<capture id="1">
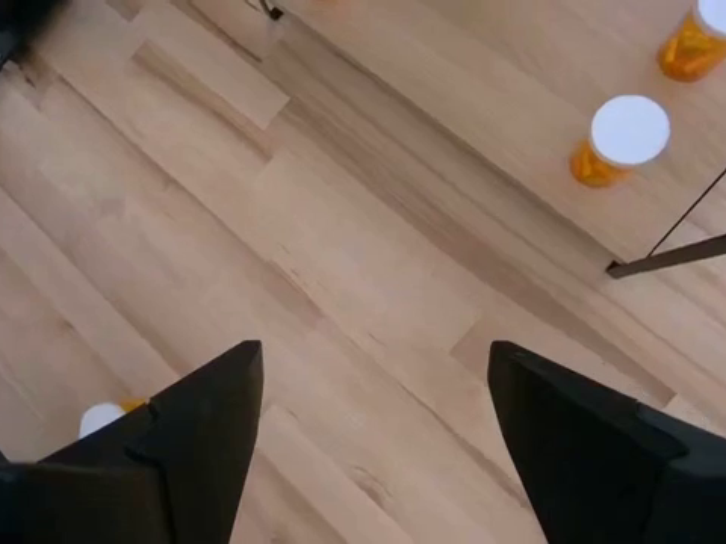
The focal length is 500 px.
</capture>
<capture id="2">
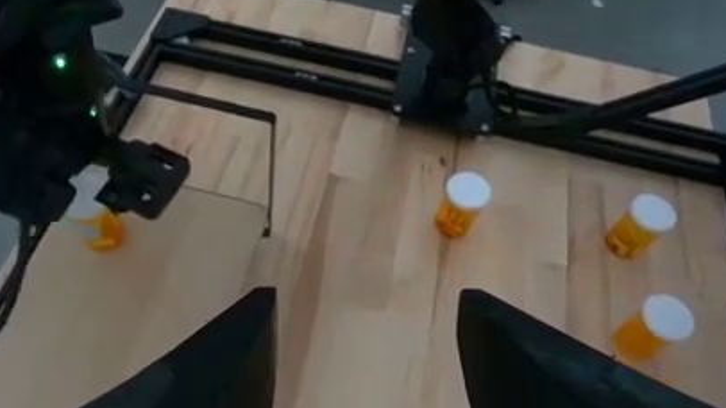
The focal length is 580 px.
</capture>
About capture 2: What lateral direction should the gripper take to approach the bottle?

left

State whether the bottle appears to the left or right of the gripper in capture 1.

right

